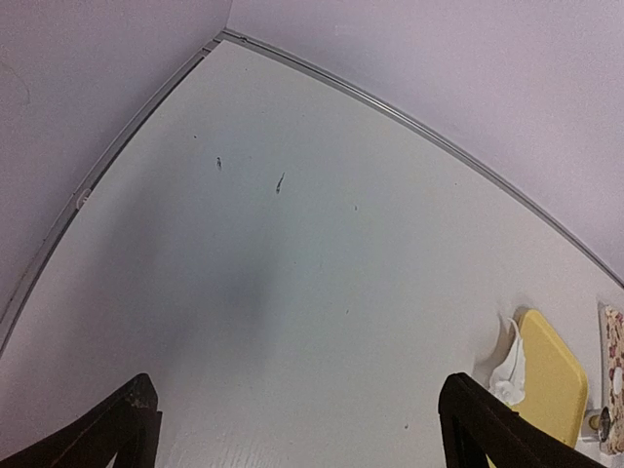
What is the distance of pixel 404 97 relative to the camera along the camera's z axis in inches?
17.54

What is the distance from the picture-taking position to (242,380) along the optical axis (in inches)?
9.19

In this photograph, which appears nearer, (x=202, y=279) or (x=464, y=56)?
(x=202, y=279)

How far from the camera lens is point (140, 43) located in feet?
0.822

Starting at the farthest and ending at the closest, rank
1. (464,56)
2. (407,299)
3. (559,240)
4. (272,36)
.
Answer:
(559,240) → (272,36) → (464,56) → (407,299)

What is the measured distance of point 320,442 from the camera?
229 mm

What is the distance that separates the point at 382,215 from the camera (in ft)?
1.151

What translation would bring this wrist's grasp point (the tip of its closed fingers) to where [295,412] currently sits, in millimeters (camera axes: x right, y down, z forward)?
(-7, 94, 141)

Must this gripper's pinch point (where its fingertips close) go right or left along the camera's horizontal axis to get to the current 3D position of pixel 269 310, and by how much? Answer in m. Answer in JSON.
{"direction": "left", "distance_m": 0.028}

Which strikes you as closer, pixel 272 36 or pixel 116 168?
pixel 116 168

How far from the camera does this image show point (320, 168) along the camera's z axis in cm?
35.1

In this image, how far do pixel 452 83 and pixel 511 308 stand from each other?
0.313m

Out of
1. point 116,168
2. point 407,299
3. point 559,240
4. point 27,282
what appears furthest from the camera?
point 559,240

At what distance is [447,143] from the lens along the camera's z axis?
467 mm

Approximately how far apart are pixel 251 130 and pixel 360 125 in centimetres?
14.6

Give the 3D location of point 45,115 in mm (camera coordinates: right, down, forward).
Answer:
(-182, -79, 175)

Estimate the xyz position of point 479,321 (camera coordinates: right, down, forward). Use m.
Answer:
(0.202, 0.107, 0.337)

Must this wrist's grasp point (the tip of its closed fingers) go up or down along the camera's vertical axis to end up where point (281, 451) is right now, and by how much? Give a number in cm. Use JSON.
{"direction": "down", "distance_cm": 12.1}

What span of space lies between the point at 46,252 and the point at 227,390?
0.188 meters

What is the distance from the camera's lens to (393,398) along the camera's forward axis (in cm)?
26.5

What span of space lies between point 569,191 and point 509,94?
245mm

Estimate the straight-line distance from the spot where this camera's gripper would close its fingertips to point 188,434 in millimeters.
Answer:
169

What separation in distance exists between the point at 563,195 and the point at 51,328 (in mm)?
740

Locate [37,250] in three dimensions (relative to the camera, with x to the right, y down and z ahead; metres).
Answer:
(-0.224, 0.018, 0.217)

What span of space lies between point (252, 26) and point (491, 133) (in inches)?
15.39

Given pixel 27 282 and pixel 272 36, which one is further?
pixel 272 36

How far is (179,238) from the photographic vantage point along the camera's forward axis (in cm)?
26.6
